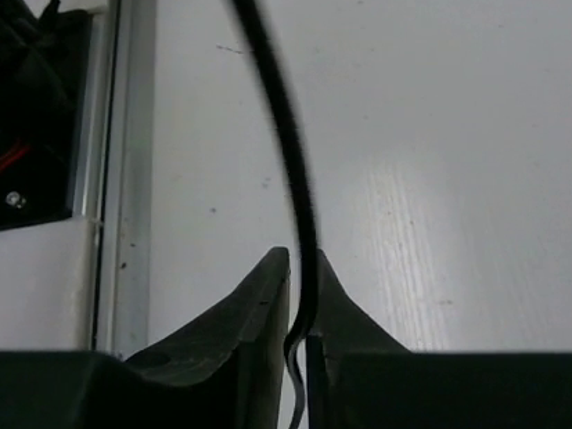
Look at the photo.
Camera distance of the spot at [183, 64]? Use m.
~0.44 m.

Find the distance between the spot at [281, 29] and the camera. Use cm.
~43 cm.

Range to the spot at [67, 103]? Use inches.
~17 in.

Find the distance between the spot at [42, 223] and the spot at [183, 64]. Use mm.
~161 mm.

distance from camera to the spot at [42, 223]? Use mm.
~391 mm.

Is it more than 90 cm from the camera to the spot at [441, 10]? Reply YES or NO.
NO.

